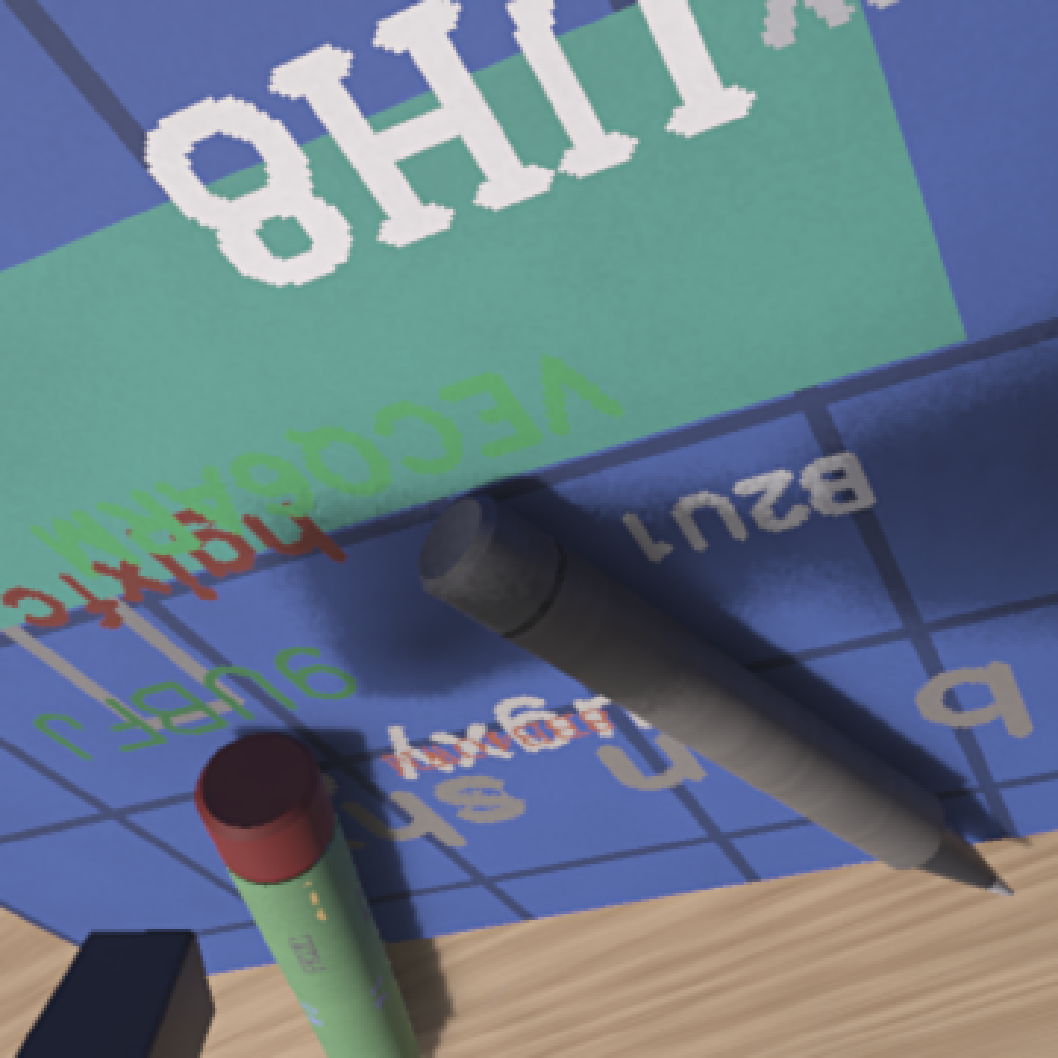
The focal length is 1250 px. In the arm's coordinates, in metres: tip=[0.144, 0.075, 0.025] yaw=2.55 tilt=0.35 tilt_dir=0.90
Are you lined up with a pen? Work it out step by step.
Pen: at (686, 689)
Where the gripper would land: (691, 748)
Gap right in the image ≈ -0.001 m
Gap up in the image ≈ 0.010 m
Image right, in the arm's axes = (cos(yaw), sin(yaw)) = (cos(2.55), sin(2.55)) = (-0.830, 0.558)
Image up, in the arm's axes = (-sin(yaw), cos(yaw)) = (-0.558, -0.830)
Move = gap right × image right + gap up × image up = -0.001 × (-0.830, 0.558) + 0.010 × (-0.558, -0.830) = (-0.005, -0.009) m
Target = tip + move = (0.144, 0.075) + (-0.005, -0.009) = (0.139, 0.066) m
Length of the move = √((-0.005)² + (-0.009)²) = 0.010 m
Lined up (within 0.02 m)? 0.010 < 0.02, so yes
